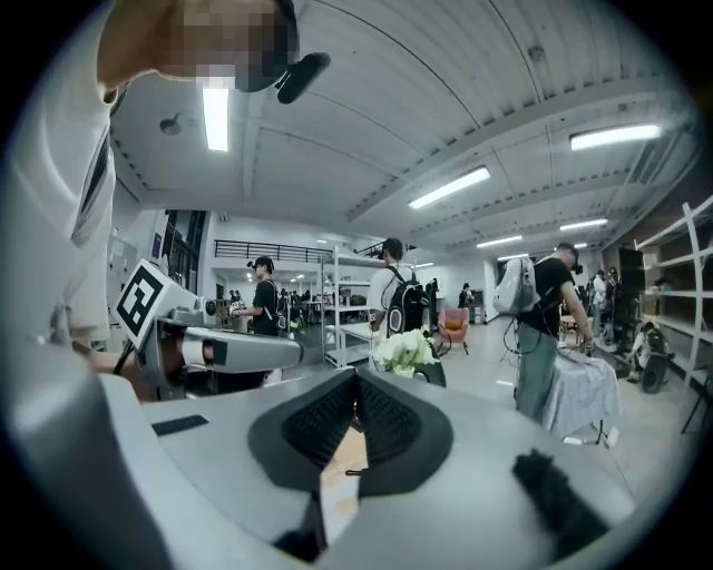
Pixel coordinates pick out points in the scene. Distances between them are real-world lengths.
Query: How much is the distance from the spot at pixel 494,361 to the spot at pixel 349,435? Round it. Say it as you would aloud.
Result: Ten feet
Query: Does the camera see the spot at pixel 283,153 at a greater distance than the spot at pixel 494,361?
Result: No
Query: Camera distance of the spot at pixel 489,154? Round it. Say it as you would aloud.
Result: Five feet
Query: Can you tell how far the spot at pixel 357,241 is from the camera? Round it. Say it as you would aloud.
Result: Fifteen feet
